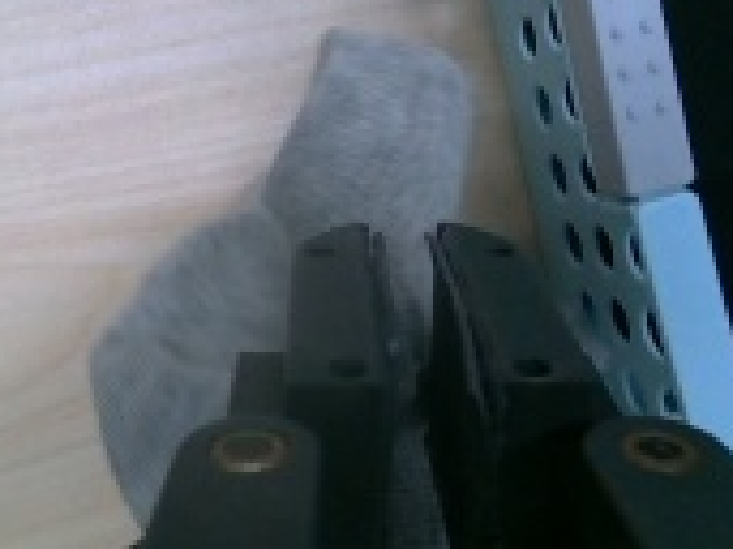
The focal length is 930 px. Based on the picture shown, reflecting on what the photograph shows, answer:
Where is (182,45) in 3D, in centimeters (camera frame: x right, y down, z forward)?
(-4.1, -5.1, 20.1)

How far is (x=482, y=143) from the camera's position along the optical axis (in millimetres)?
219

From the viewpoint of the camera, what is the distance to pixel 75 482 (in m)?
0.204

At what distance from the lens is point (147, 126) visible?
201mm

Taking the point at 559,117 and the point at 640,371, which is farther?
the point at 559,117

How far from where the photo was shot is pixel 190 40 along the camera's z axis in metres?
0.202

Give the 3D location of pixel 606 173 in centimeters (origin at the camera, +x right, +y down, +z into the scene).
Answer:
(3.7, -1.6, 14.6)

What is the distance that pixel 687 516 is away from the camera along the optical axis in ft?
0.214

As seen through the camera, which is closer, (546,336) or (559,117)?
(546,336)

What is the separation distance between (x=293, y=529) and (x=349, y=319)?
30 mm

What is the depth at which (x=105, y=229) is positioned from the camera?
0.201 metres

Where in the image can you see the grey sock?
(366, 135)

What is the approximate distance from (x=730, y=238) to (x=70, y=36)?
155 millimetres

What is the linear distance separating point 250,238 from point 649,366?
86 millimetres

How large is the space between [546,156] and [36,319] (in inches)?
4.53

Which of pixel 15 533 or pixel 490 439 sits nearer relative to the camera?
pixel 490 439

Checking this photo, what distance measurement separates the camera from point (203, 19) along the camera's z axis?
202mm

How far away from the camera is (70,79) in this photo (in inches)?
7.73
